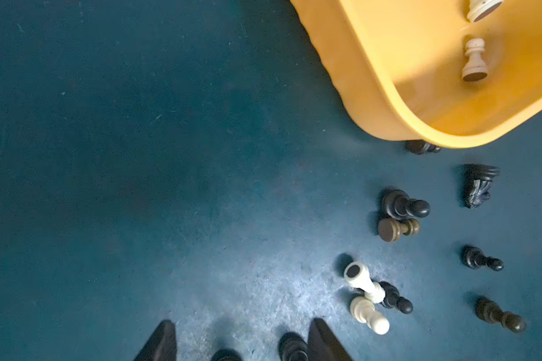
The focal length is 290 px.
(1) If a box is put right beside the black pawn at <400, 206> on its left-hand side in the picture, is it horizontally closer to the dark pawn at <489, 312> than the black pawn at <400, 206> is?
Solution: No.
(2) From the camera's view, which side of the dark pawn at <489, 312> should you push, left or right, to slide it toward the black pawn at <400, 206>?
Solution: Right.
